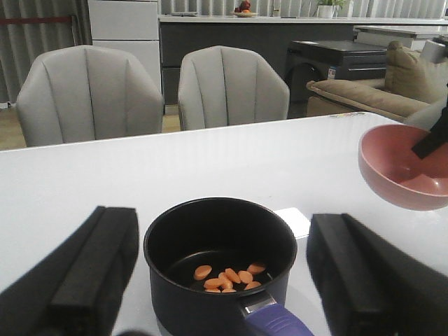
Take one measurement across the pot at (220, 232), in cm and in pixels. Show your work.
Actual size ≈ 14.0 cm
Edges: (149, 266), (291, 266)
Apparent size = 291 - 149 = 142 px
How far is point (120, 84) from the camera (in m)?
1.222
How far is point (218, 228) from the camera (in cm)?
46.7
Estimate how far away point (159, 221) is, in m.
0.413
